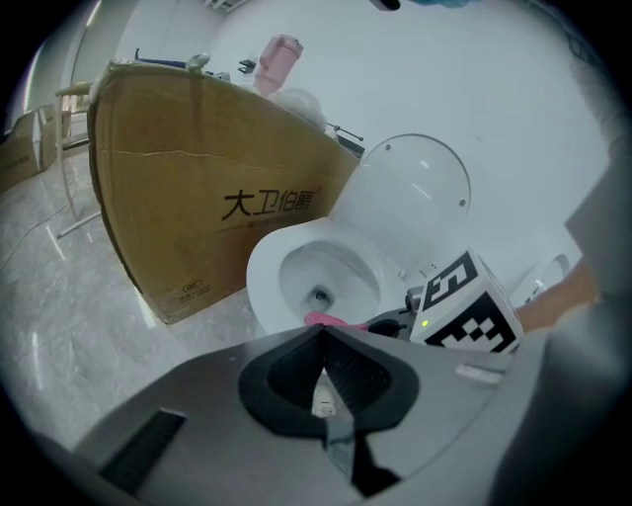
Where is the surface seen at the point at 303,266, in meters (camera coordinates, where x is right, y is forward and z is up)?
(-0.050, 0.495, -0.046)

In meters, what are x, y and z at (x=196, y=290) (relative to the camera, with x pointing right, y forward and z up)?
(-0.380, 0.379, -0.116)

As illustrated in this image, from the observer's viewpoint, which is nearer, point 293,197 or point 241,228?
point 241,228

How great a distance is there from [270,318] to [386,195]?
0.458 meters

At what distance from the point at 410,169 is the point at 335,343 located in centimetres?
49.7

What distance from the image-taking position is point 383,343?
0.070 m

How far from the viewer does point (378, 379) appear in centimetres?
5.2

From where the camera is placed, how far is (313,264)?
0.529m

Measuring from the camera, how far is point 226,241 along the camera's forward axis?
36.8 centimetres

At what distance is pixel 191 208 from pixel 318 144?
1.190 ft

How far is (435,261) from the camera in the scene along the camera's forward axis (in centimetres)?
60.6

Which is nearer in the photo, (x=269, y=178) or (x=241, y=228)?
(x=269, y=178)

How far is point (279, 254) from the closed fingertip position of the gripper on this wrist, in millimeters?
214

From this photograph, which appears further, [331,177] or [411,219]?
[331,177]

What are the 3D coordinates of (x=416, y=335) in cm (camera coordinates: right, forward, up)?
(6.8, 8.6, -5.8)

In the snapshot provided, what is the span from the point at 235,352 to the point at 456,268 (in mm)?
172

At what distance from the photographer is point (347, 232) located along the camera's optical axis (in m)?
0.493

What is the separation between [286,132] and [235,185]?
0.163m

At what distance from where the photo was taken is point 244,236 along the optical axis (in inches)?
16.32

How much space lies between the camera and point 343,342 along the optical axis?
0.269ft

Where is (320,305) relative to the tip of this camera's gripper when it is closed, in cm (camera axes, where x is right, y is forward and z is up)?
(0.0, 49.0, -16.9)

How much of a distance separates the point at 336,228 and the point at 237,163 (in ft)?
1.118

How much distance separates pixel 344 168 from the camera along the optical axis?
1.921ft

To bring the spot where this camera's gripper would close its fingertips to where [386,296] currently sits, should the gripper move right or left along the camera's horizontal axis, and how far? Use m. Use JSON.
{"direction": "right", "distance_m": 0.176}

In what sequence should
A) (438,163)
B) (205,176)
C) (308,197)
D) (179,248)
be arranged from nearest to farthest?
(205,176) < (179,248) < (438,163) < (308,197)

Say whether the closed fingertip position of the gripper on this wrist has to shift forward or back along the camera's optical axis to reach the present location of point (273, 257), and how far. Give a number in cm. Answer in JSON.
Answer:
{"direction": "forward", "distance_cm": 17.2}

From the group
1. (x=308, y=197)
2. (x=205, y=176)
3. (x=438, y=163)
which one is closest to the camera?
(x=205, y=176)
